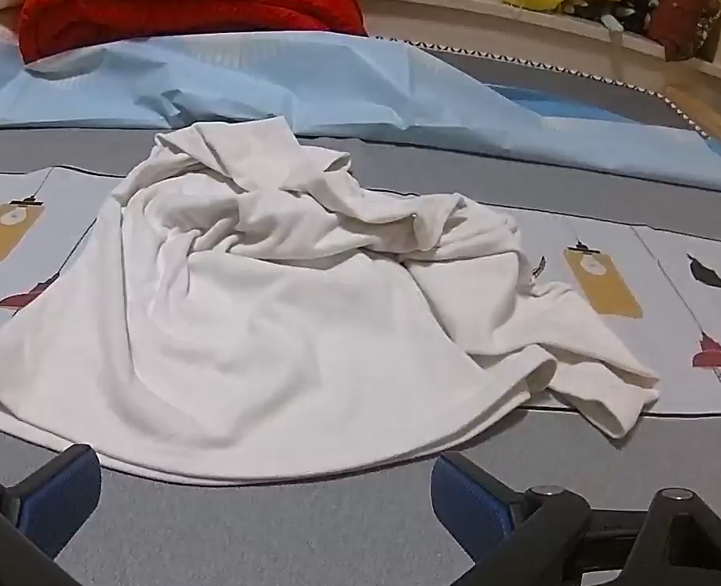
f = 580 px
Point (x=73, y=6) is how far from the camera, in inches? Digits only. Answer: 29.9
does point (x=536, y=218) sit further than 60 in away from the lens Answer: no
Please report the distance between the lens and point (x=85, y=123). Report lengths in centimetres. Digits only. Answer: 77.0
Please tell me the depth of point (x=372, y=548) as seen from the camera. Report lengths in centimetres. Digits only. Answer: 30.4
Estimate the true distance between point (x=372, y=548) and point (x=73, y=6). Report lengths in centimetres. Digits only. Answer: 86.5
